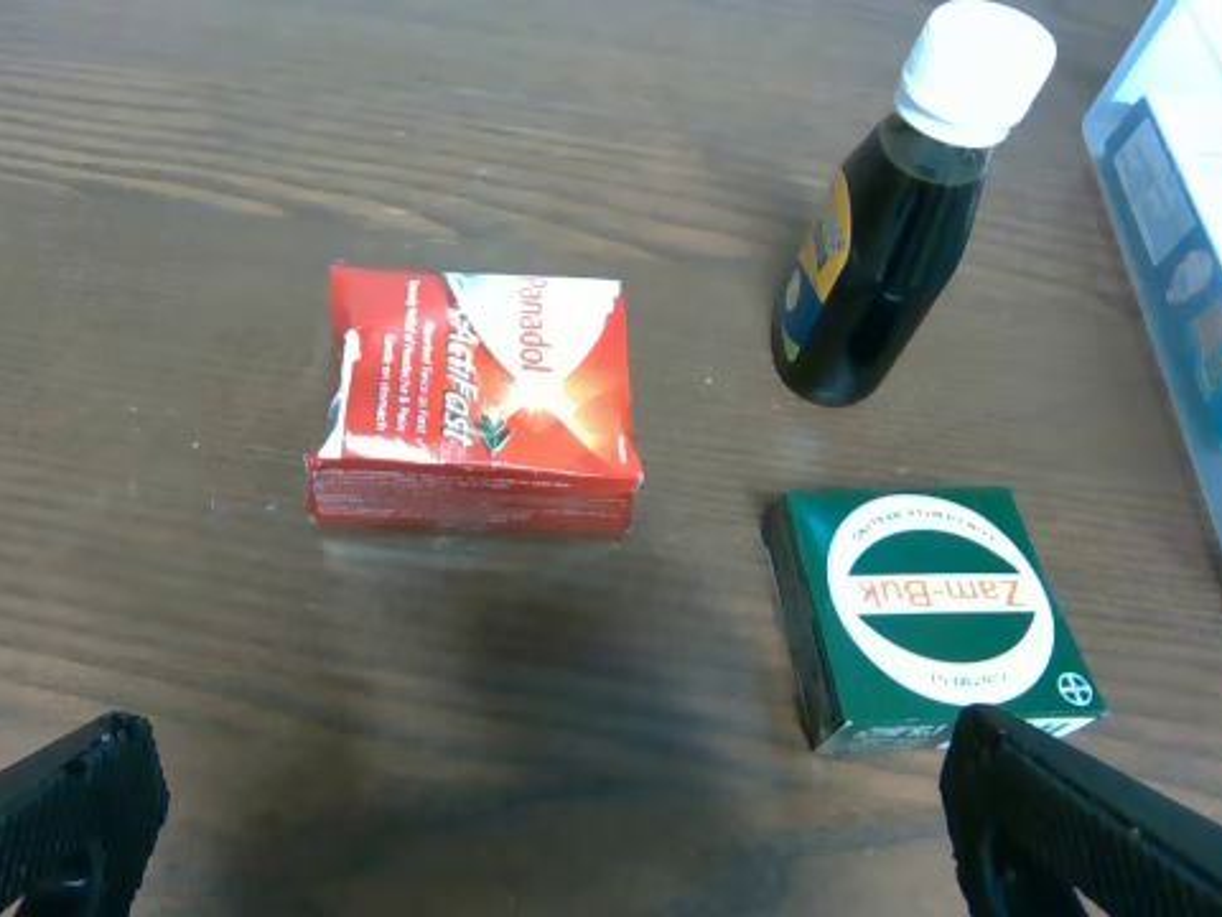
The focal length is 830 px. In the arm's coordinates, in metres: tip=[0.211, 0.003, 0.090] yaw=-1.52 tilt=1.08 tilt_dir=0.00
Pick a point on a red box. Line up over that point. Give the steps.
Red box: at (472, 403)
Going straight down, the gripper lands at: (480, 894)
Offset right in the image ~ -0.007 m
Offset up in the image ~ 0.109 m
Image right, in the arm's axes = (cos(yaw), sin(yaw)) = (cos(-1.52), sin(-1.52)) = (0.051, -0.999)
Image up, in the arm's axes = (-sin(yaw), cos(yaw)) = (0.999, 0.051)
Move = offset right * image right + offset up * image up = -0.007 * (0.051, -0.999) + 0.109 * (0.999, 0.051) = (0.109, 0.013) m
New position = tip + move = (0.211, 0.003) + (0.109, 0.013) = (0.320, 0.016) m
Length of the move = sqrt(0.109**2 + 0.013**2) = 0.110 m
Lined up to begin with (within 0.02 m)? 0.110 >= 0.02, so no
